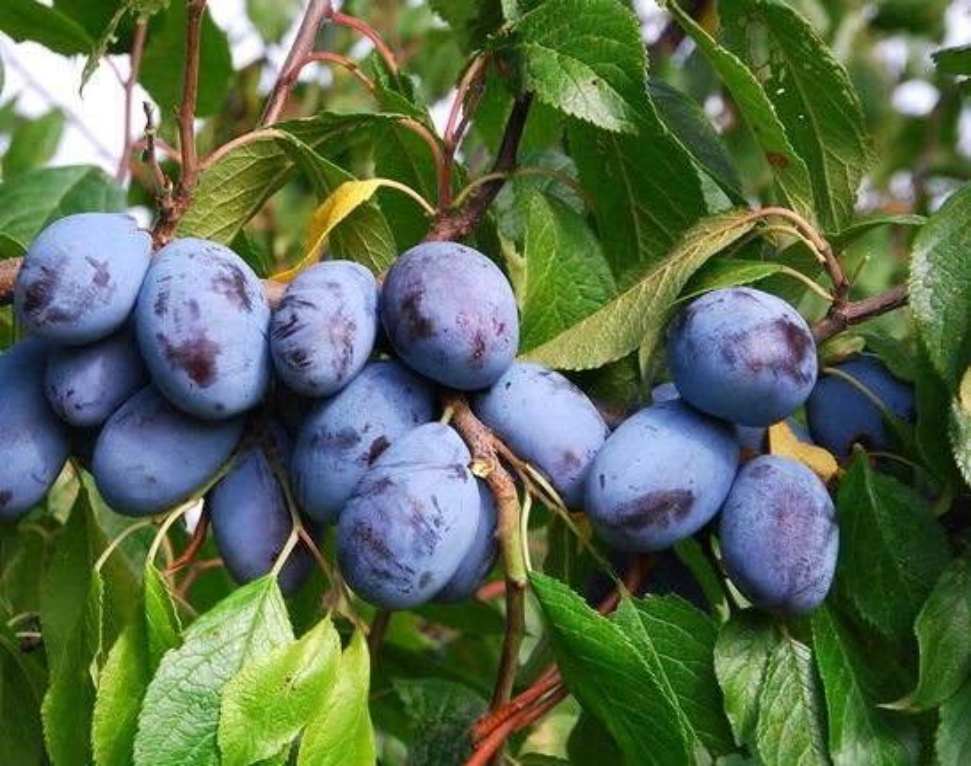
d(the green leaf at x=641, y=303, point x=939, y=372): 7.4 cm
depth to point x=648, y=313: 52.7 cm
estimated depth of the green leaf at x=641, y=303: 53.0 cm
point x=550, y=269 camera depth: 55.5 cm
